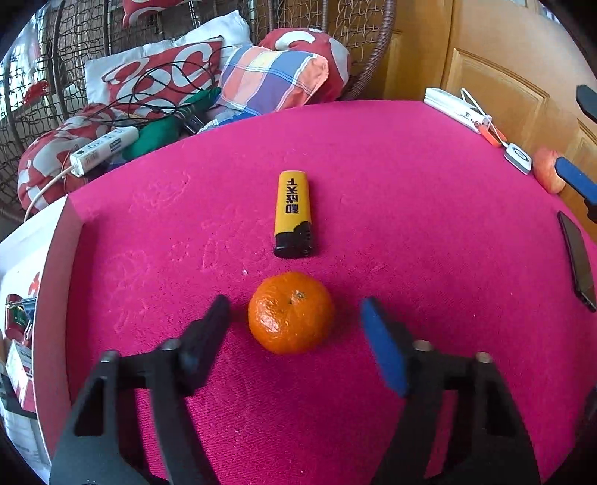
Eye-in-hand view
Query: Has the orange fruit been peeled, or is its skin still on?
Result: Its skin is still on.
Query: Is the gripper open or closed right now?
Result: It's open.
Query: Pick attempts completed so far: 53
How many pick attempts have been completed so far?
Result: 53 pick attempts have been completed so far.
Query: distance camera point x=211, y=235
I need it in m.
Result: 0.159 m
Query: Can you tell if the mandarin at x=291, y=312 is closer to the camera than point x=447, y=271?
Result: yep
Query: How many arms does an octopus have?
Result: Eight arms.
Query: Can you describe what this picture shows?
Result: A gripper is over a bright pink cloth surface with an orange citrus fruit and a small yellow and black object on it, and there are patterned cushions in a wicker seat behind.
